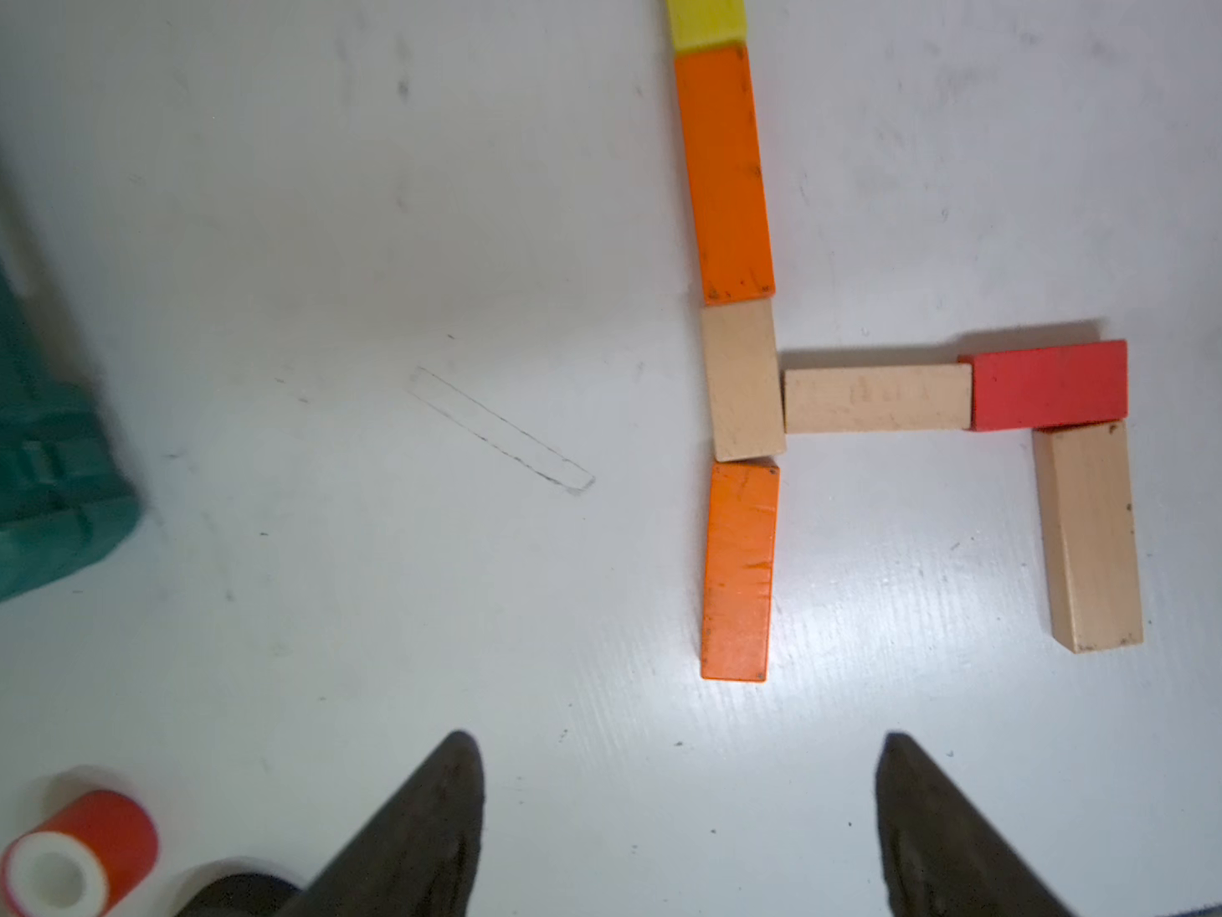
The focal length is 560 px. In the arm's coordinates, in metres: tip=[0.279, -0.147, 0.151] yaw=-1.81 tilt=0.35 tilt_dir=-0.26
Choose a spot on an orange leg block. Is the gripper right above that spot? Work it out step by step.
Orange leg block: at (739, 571)
Spot straight below the gripper: (675, 522)
Offset right in the image ≈ 0.027 m
Offset up in the image ≈ -0.016 m
Image right, in the arm's axes = (cos(yaw), sin(yaw)) = (cos(-1.81), sin(-1.81)) = (-0.237, -0.972)
Image up, in the arm's axes = (-sin(yaw), cos(yaw)) = (0.972, -0.237)
Move = offset right × image right + offset up × image up = 0.027 × (-0.237, -0.972) + (-0.016) × (0.972, -0.237) = (-0.022, -0.022) m
Goal = tip + move = (0.279, -0.147) + (-0.022, -0.022) = (0.257, -0.169) m
Length of the move = √((-0.022)² + (-0.022)²) = 0.031 m
Lined up (within 0.02 m)? 0.031 ≥ 0.02, so no
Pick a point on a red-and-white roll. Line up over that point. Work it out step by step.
Red-and-white roll: at (78, 859)
Spot straight below the gripper: (675, 522)
Offset right in the image ≈ -0.265 m
Offset up in the image ≈ -0.137 m
Image right, in the arm's axes = (cos(yaw), sin(yaw)) = (cos(-1.81), sin(-1.81)) = (-0.237, -0.972)
Image up, in the arm's axes = (-sin(yaw), cos(yaw)) = (0.972, -0.237)
Move = offset right × image right + offset up × image up = -0.265 × (-0.237, -0.972) + (-0.137) × (0.972, -0.237) = (-0.070, 0.290) m
Goal = tip + move = (0.279, -0.147) + (-0.070, 0.290) = (0.209, 0.143) m
Length of the move = √((-0.070)² + 0.290²) = 0.298 m
Lined up to begin with (within 0.02 m)? 0.298 ≥ 0.02, so no
